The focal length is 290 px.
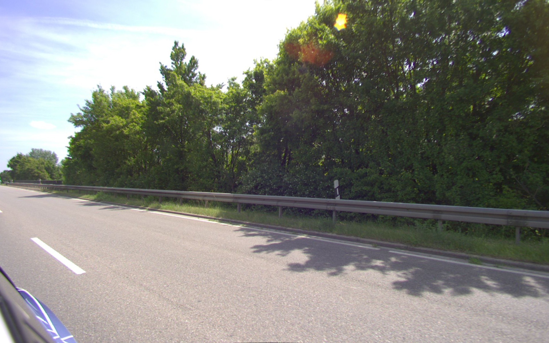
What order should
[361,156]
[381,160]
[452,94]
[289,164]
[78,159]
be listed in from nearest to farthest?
1. [452,94]
2. [381,160]
3. [361,156]
4. [289,164]
5. [78,159]

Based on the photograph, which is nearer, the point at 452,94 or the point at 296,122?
the point at 452,94

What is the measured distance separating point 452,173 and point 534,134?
207 centimetres

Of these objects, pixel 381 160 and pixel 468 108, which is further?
pixel 381 160

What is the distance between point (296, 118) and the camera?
10.5m

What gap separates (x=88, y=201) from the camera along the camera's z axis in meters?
18.0

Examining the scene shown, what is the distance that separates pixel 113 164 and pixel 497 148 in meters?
27.4

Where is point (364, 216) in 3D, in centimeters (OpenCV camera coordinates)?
(319, 150, 968)

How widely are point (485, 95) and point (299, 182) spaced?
647 centimetres

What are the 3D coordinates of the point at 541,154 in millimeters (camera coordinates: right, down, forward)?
(7675, -451, 8054)

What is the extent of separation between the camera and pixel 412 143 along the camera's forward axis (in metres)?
9.22

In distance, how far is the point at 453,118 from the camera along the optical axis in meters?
8.36

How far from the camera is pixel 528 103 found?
25.2ft

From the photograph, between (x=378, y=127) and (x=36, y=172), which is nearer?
(x=378, y=127)

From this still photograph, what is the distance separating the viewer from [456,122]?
8350mm

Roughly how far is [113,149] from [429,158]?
2481 cm

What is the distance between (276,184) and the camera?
1216cm

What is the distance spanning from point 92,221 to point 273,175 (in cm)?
703

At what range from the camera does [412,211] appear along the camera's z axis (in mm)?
6693

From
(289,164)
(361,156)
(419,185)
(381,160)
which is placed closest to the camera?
(419,185)

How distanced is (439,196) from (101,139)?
27440 millimetres

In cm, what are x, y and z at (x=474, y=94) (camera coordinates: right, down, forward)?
(560, -203, 782)

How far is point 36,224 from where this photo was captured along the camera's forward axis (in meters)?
8.89
